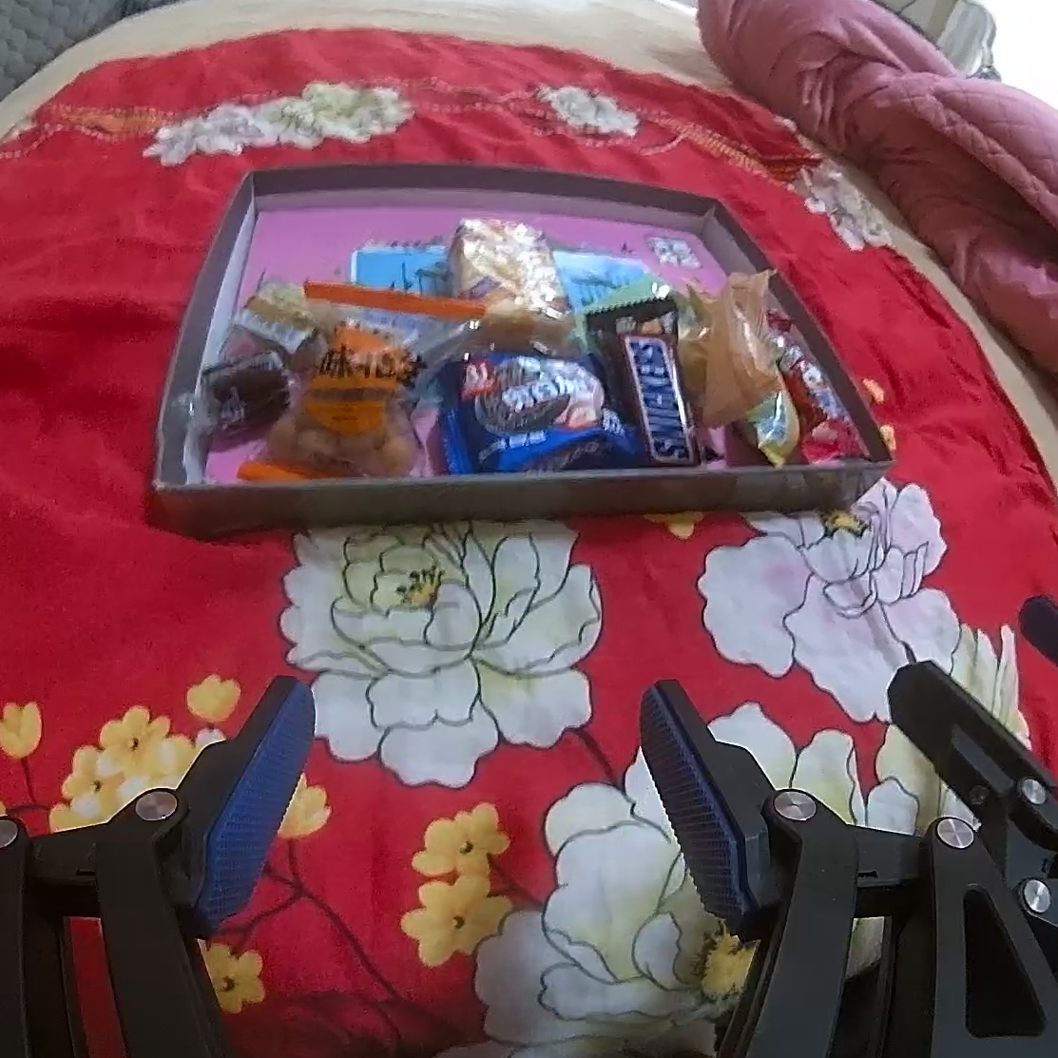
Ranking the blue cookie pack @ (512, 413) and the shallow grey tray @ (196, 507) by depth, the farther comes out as the blue cookie pack.
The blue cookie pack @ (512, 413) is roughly 6.3 centimetres across.
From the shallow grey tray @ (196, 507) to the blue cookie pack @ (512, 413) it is 11.2 centimetres.
